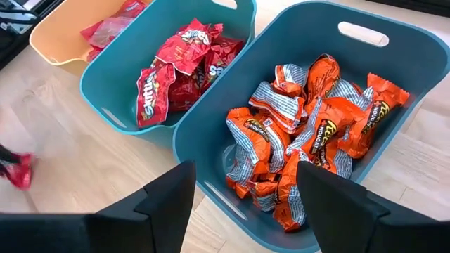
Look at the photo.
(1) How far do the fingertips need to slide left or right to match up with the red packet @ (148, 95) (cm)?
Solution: 10.2 cm to the left
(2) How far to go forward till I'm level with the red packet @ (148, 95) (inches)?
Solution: 6.6 in
